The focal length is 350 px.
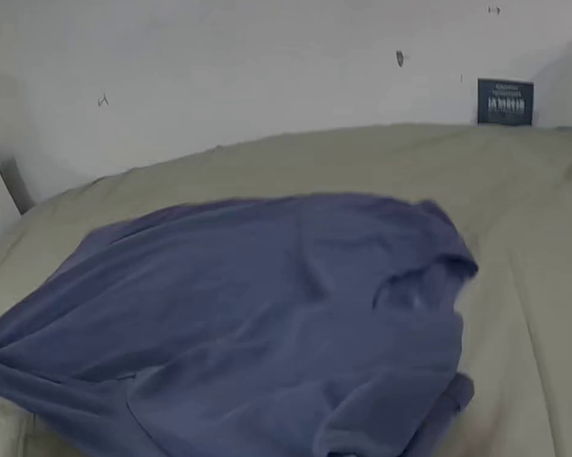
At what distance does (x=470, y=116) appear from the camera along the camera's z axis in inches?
36.34

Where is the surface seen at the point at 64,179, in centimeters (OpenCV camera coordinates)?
(-95.4, -26.5, 133.7)

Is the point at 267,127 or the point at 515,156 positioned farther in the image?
the point at 267,127

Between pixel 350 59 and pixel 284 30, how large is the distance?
20.8 cm

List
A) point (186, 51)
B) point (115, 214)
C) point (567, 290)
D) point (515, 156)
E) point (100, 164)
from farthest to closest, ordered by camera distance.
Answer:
point (100, 164) > point (186, 51) > point (115, 214) > point (515, 156) > point (567, 290)

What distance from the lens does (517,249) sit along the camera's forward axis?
12.62 inches

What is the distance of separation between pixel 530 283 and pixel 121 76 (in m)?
1.287

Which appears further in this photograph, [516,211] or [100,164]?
[100,164]

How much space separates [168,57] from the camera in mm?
1027

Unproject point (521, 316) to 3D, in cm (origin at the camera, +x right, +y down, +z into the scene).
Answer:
(20.4, 6.8, 24.6)

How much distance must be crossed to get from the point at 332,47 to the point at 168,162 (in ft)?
1.877

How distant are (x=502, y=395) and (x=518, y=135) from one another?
0.707m

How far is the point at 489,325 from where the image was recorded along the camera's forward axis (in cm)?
24.7

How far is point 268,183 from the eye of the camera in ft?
2.066

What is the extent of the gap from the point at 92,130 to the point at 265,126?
68.4cm

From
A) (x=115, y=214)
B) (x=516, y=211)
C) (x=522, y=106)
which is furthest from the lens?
(x=522, y=106)

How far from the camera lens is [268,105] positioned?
3.436 ft

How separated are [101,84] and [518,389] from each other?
55.20 inches

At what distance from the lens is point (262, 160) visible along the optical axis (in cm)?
78.3

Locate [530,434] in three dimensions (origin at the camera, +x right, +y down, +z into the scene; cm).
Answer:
(16.1, 13.0, 15.9)

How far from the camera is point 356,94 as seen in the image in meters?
0.979

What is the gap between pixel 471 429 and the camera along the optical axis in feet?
0.578

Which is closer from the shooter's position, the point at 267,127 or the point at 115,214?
the point at 115,214
